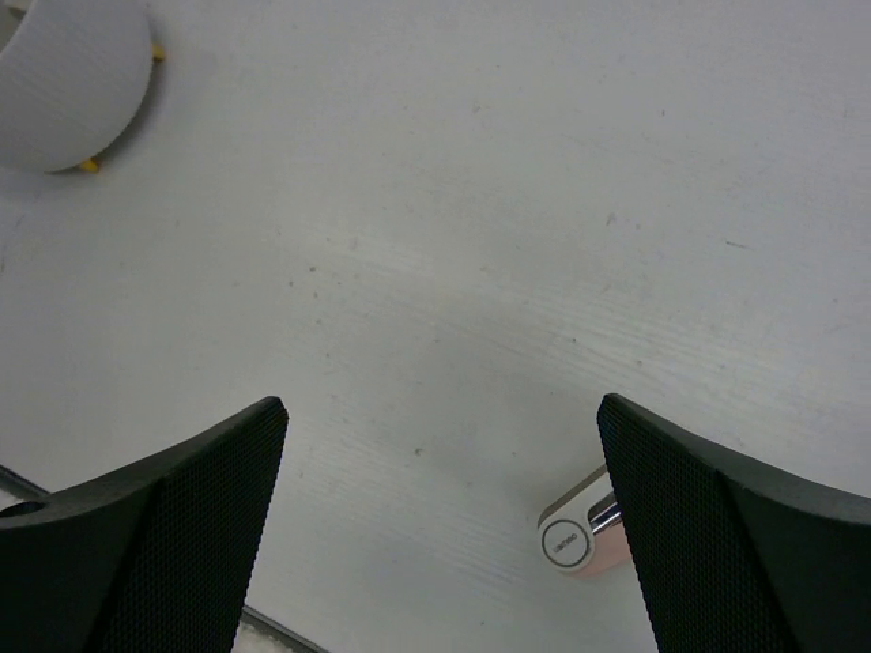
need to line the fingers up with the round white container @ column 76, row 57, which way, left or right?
left
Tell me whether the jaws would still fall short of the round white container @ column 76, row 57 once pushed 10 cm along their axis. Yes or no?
yes
